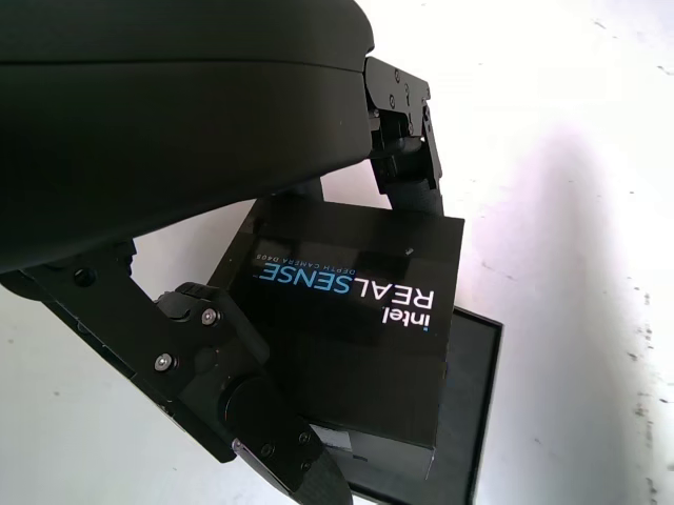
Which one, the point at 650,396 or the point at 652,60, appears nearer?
the point at 650,396

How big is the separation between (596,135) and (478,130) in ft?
0.309

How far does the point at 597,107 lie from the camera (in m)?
0.317

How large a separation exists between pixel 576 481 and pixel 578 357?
0.224ft

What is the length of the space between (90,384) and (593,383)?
28.1 centimetres

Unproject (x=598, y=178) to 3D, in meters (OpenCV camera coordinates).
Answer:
(0.188, -0.051, 0.293)

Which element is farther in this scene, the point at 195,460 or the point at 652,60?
the point at 652,60

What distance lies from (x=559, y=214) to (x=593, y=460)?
0.495 feet

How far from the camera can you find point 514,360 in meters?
0.242

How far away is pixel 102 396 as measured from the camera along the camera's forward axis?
0.205 metres

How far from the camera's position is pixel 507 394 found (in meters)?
0.235

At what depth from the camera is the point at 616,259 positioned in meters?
0.273

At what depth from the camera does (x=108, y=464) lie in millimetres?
195

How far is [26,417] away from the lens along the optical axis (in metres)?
0.197

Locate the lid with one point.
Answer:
(354,337)

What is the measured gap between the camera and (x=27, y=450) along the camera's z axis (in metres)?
0.192

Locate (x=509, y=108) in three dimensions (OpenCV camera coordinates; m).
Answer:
(0.128, -0.104, 0.305)
